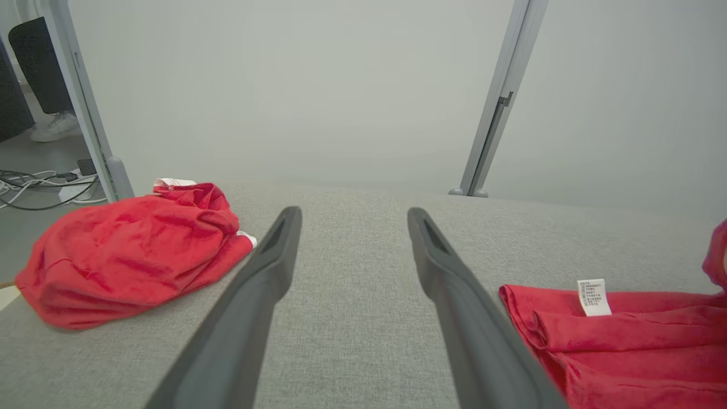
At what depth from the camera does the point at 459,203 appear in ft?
1.443

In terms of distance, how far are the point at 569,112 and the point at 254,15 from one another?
2.486ft

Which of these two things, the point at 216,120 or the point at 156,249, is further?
the point at 216,120

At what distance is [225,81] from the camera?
25.67 inches

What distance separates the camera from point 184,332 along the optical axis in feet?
0.715

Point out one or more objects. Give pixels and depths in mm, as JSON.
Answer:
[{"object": "garment", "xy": [625, 335], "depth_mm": 221}]

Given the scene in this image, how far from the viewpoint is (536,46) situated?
0.600 m

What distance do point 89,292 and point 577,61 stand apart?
2.895 ft

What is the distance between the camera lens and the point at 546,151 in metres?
0.716

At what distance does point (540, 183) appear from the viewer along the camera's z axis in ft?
2.503

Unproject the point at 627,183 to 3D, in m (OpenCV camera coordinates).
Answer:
(0.737, -0.039, 0.748)

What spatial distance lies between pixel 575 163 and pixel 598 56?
0.856 ft

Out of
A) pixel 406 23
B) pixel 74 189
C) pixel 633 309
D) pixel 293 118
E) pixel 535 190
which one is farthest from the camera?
pixel 74 189

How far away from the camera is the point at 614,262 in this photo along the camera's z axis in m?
0.333

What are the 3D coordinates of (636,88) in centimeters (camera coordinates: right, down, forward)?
(64.8, -25.9, 62.9)

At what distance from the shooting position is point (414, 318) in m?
0.243

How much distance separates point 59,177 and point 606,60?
1.870 m

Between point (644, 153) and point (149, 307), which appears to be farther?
point (644, 153)
